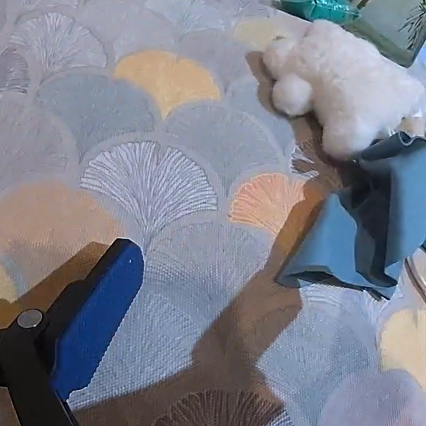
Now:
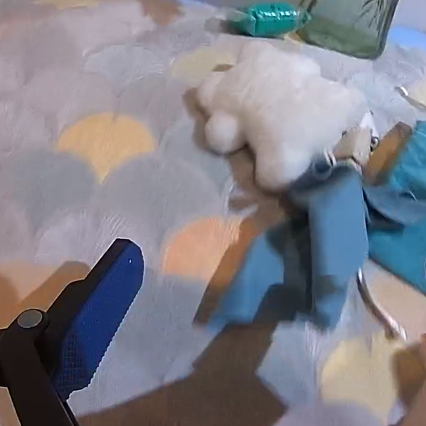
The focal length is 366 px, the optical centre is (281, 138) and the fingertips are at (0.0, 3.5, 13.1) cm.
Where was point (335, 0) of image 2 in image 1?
[378, 7]
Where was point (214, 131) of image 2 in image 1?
[284, 92]
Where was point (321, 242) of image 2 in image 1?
[400, 205]
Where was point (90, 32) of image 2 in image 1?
out of view
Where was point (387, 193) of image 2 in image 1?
out of view
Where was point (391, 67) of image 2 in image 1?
[421, 78]
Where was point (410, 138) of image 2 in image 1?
out of view
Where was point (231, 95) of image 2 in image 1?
[307, 61]
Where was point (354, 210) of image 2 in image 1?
[424, 181]
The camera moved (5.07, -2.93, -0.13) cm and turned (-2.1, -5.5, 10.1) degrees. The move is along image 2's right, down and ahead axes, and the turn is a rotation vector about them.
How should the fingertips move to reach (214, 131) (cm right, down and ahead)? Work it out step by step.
Match in image 1: (284, 92)
Lens distortion: small
With the camera's turn undone = (284, 92) rotated by (2.1, 5.5, -10.1) degrees = (310, 75)
Parallax in x = 310 - 214 = 96 px
Pixels from centre = 310 - 281 = 29 px
Depth = (focal length × move right - pixels from centre × move ahead) / parallax = (366 × 5.07 - 29 × (-0.13)) / 96 = (1855.62 - (-3.77)) / 96 = 1859.39 / 96 = 19.4 cm
Right of the camera = (x - centre x) × depth / focal length = (214 - 281) × 19.4 / 366 = -3.6 cm
Down from the camera = (y - centre y) × depth / focal length = (131 - 138) × 19.4 / 366 = -0.4 cm
Offset = (right, down, depth) - fingertips = (-3.6, -0.4, 19.4) - (0.0, 3.5, 13.1) = (-3.6, -3.9, 6.3) cm
Is that point where the fingertips would close? no
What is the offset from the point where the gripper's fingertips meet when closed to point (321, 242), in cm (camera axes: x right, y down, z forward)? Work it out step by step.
Match in image 1: (400, 205)
Lens distortion: small
With the camera's turn undone = (400, 205) rotated by (2.1, 5.5, -10.1) degrees = (449, 168)
Parallax in x = 449 - 321 = 128 px
Pixels from centre = 449 - 281 = 168 px
Depth = (focal length × move right - pixels from centre × move ahead) / parallax = (366 × 5.07 - 168 × (-0.13)) / 128 = (1855.62 - (-21.84)) / 128 = 1877.46 / 128 = 14.7 cm
Right of the camera = (x - centre x) × depth / focal length = (321 - 281) × 14.7 / 366 = 1.6 cm
Down from the camera = (y - centre y) × depth / focal length = (242 - 138) × 14.7 / 366 = 4.2 cm
Offset = (right, down, depth) - fingertips = (1.6, 4.2, 14.7) - (0.0, 3.5, 13.1) = (1.6, 0.7, 1.6) cm
Is that point where the fingertips would close? maybe
